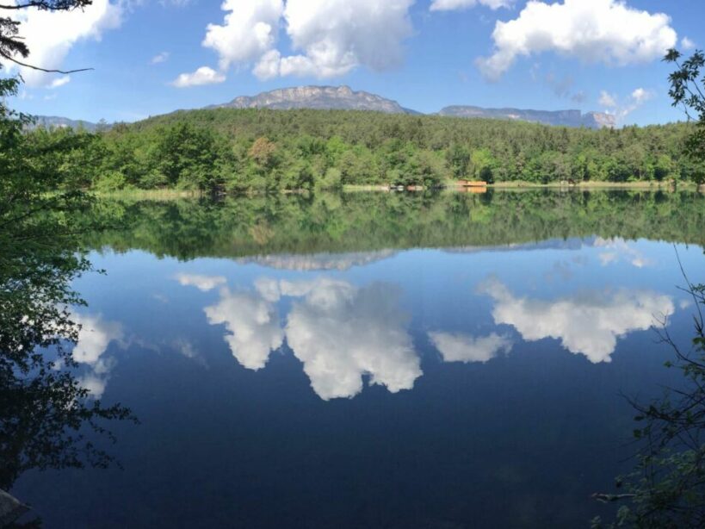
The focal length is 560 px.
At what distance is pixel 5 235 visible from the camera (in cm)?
1079

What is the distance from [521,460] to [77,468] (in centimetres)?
678

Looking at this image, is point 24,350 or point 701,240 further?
point 701,240

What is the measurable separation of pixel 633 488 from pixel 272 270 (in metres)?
20.7

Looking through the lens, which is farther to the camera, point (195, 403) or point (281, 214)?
point (281, 214)

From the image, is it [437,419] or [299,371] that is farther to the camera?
[299,371]

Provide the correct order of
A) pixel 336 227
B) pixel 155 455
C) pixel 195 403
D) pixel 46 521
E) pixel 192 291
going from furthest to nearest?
pixel 336 227, pixel 192 291, pixel 195 403, pixel 155 455, pixel 46 521

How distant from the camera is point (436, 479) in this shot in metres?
7.94

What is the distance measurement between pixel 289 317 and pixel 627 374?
9.77 meters

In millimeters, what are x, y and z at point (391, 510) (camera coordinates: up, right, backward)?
(-3195, 508, -7268)

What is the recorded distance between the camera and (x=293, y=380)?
485 inches

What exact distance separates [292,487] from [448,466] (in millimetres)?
2309

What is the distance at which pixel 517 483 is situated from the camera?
25.4 feet

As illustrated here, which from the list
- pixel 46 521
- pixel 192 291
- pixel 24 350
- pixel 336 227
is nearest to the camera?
pixel 46 521

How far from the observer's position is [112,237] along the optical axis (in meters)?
41.1

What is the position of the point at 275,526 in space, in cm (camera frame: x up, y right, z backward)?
(-325, -94, -702)

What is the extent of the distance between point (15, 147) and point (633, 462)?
1226cm

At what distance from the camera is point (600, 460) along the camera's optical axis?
8.26m

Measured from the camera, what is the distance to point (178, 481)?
8.22 m

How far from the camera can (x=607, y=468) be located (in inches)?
314

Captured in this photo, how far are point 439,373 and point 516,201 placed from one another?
222 feet

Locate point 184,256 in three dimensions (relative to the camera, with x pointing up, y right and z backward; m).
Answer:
(0.44, -8.91, -30.43)

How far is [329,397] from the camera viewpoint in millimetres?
11241
